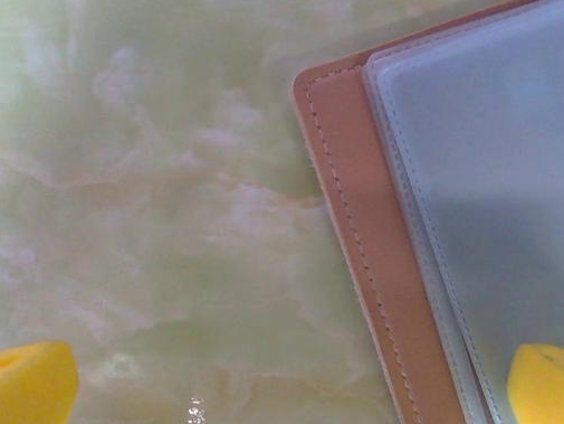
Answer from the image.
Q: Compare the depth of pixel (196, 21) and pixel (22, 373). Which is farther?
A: Pixel (196, 21) is further.
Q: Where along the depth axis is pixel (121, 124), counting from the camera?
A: 4.2 inches from the camera.
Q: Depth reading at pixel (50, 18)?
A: Around 4.3 inches.
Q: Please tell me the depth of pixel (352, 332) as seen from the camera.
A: It's roughly 4.1 inches from the lens.
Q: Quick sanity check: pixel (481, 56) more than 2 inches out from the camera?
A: yep
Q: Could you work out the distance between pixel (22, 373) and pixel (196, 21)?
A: It's about 3.3 inches.
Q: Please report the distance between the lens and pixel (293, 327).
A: Pixel (293, 327) sits about 4.1 inches away.
